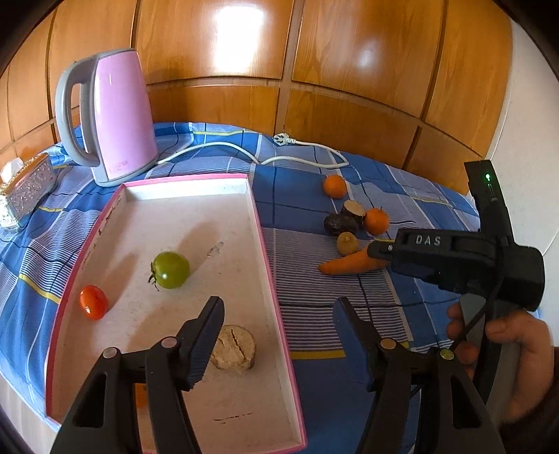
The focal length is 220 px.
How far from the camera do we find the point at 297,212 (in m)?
0.29

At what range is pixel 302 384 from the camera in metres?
0.13

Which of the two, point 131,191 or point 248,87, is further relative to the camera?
point 248,87

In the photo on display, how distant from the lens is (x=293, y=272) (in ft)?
0.69

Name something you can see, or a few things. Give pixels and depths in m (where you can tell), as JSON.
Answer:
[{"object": "silver tissue box", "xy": [28, 189]}, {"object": "pink-rimmed tray", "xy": [247, 250], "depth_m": 0.217}, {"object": "carrot", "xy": [349, 264], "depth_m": 0.210}, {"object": "red tomato", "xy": [93, 302]}, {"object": "pale cut round", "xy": [233, 346], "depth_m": 0.122}, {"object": "pink kettle", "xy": [119, 115], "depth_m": 0.218}]

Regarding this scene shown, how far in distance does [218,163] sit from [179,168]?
6.6cm

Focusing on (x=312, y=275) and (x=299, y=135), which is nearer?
(x=312, y=275)

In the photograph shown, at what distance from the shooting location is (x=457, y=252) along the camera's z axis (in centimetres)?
9.8

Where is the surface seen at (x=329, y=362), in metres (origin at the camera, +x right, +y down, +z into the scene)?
(0.041, 0.093, 0.146)

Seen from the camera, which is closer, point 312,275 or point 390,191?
point 312,275

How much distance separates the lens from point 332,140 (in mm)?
480

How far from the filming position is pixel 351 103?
1.346ft

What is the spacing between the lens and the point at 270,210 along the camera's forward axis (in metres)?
0.28

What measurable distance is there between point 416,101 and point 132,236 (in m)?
0.67

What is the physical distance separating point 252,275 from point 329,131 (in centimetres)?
43.0

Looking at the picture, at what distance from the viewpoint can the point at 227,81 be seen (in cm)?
36.9

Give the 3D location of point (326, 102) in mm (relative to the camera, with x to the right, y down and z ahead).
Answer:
(114, -328, 412)

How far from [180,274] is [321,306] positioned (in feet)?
0.41
